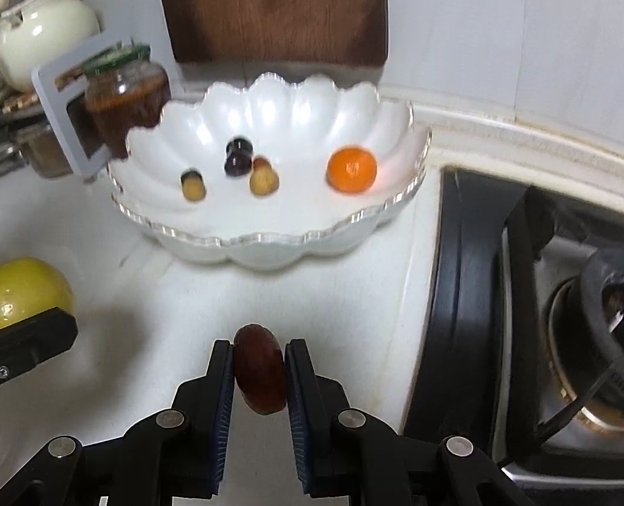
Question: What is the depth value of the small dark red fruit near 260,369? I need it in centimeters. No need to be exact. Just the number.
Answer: 11

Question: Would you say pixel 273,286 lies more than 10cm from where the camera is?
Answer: Yes

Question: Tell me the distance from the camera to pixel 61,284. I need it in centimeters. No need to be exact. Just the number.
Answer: 12

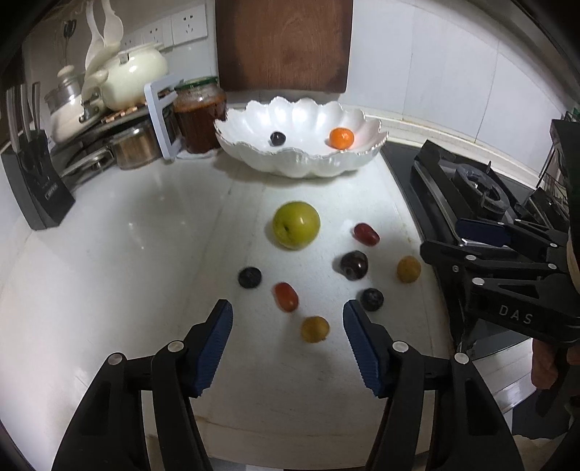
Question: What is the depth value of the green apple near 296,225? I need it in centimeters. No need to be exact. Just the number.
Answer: 21

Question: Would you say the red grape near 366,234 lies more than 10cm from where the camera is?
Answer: Yes

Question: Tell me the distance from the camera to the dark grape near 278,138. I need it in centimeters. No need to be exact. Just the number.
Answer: 36

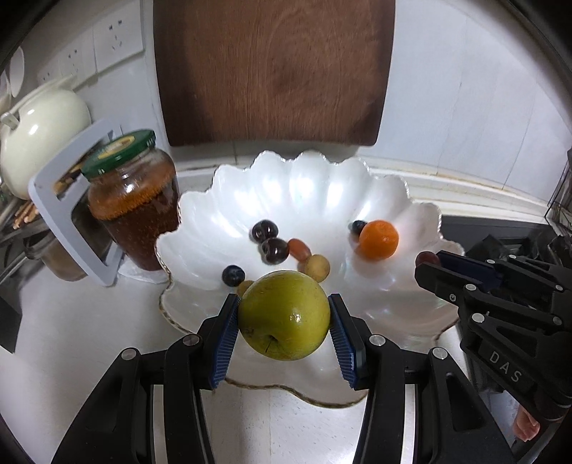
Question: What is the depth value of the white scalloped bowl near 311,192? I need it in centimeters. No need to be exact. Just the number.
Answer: 29

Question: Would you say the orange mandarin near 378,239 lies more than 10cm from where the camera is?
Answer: Yes

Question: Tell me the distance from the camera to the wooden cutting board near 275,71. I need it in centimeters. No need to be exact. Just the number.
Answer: 18

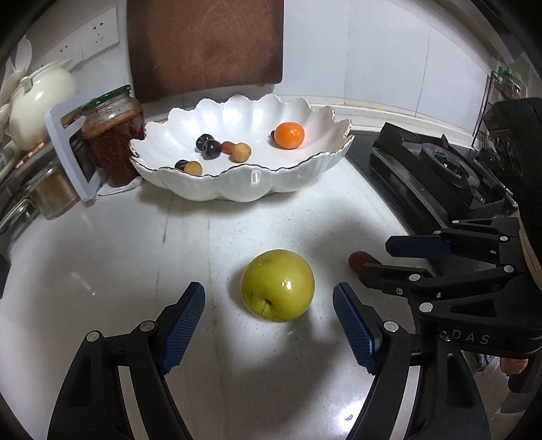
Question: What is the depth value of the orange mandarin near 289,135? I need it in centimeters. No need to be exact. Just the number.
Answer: 27

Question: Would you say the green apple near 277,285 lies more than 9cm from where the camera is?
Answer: Yes

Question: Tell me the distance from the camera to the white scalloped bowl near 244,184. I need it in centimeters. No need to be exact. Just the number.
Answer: 16

